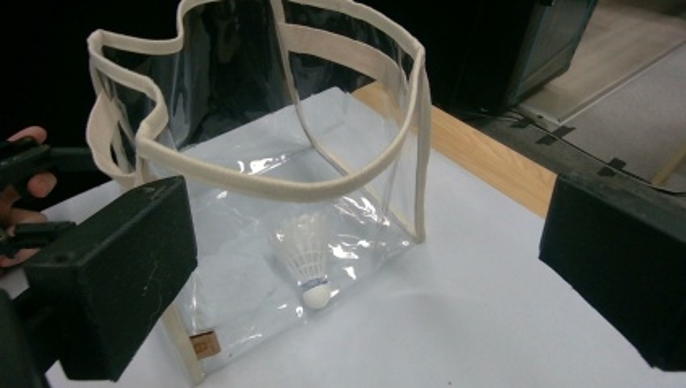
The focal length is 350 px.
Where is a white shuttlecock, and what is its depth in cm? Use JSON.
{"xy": [301, 241], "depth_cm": 37.4}
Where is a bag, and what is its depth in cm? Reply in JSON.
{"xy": [271, 105], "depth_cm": 51.7}
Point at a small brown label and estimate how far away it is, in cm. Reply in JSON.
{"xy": [206, 343], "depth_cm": 26.0}
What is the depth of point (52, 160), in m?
0.35
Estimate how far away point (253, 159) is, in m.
0.47
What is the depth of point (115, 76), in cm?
23.3
